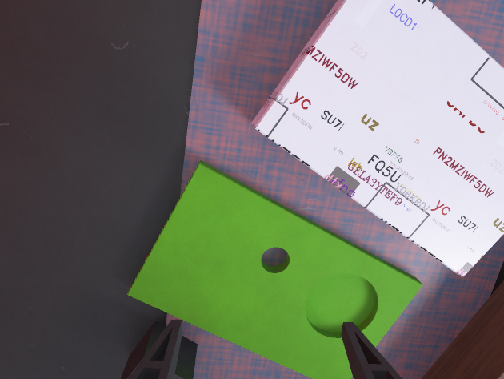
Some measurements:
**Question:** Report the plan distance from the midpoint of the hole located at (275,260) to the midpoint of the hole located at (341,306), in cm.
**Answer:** ~5.2 cm.

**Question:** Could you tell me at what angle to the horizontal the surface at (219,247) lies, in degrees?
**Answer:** ~0 degrees.

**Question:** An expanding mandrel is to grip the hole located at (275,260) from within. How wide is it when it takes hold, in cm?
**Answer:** ~1.7 cm.

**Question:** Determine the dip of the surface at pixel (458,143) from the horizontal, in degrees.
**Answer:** ~0 degrees.

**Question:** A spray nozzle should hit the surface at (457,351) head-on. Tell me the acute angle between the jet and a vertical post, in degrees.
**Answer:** ~90 degrees.

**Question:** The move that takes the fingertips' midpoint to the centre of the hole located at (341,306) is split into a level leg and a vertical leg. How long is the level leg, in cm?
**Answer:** ~6.5 cm.

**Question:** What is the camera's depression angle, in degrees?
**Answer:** ~74 degrees.

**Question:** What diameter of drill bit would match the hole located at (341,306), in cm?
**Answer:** ~4.5 cm.

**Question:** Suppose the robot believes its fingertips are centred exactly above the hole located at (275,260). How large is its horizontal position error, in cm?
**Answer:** ~1.4 cm.

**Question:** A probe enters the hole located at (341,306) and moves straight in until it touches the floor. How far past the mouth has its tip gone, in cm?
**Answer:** ~0.6 cm.

